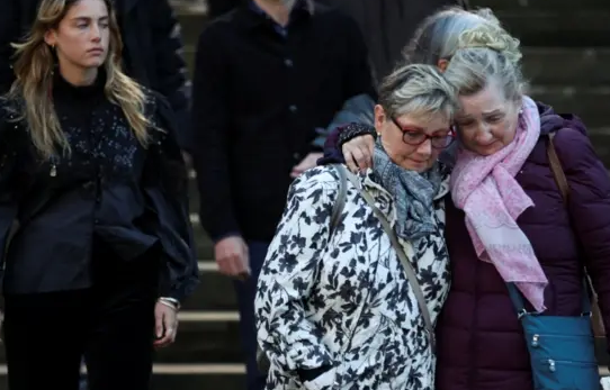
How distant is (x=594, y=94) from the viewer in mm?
17480

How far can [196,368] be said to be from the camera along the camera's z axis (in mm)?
14314

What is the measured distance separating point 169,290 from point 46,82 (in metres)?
0.73

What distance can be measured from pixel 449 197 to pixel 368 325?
542mm

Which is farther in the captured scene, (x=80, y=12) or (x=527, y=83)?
(x=80, y=12)

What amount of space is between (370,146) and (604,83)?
9.48 metres

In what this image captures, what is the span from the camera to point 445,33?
9077mm

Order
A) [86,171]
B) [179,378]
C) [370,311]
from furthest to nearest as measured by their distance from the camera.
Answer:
[179,378] → [86,171] → [370,311]

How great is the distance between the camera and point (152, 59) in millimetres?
12314

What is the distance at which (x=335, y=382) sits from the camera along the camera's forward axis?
27.9 feet

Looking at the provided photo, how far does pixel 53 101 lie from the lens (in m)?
10.7

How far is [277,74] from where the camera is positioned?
38.1ft

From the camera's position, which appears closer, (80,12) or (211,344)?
(80,12)

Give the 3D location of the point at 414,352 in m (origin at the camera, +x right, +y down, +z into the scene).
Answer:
(0.27, 0.39, 8.66)

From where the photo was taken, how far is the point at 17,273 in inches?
410

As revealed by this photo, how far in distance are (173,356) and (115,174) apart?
398cm

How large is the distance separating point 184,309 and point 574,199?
6.31m

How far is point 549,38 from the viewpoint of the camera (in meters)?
19.0

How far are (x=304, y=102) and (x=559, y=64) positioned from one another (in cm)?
670

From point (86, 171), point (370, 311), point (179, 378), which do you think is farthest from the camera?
point (179, 378)

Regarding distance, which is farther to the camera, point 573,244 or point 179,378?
point 179,378

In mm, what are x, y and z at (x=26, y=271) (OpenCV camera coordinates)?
(-821, 226, 10401)

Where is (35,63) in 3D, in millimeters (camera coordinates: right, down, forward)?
(-818, -400, 10706)
